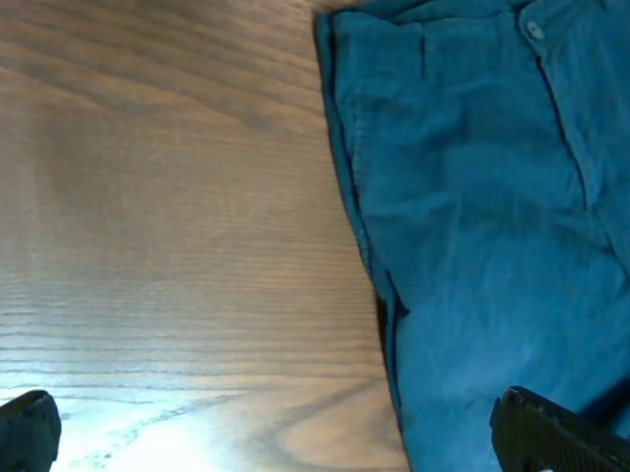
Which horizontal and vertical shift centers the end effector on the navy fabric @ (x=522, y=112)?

Right by 201 mm and up by 12 mm

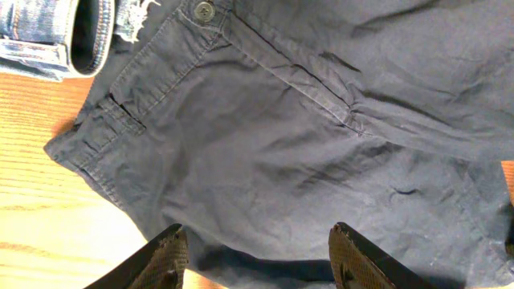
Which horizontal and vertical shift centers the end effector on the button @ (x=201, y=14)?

Left by 50 mm and up by 74 mm

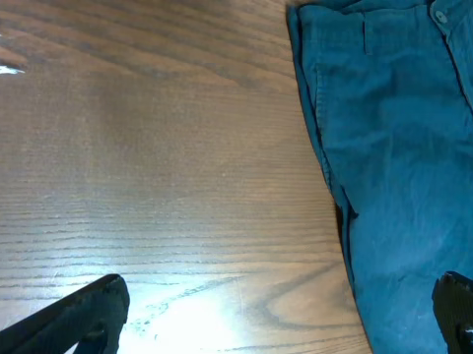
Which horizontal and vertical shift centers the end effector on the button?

Right by 189 mm and up by 76 mm

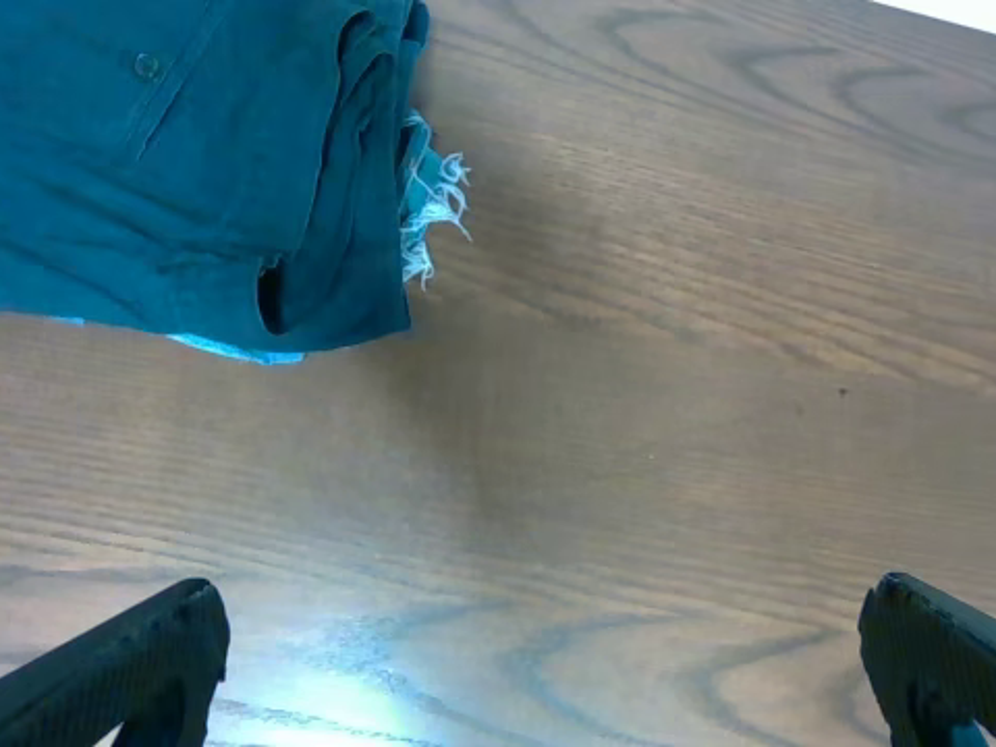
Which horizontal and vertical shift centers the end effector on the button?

Left by 221 mm and up by 63 mm

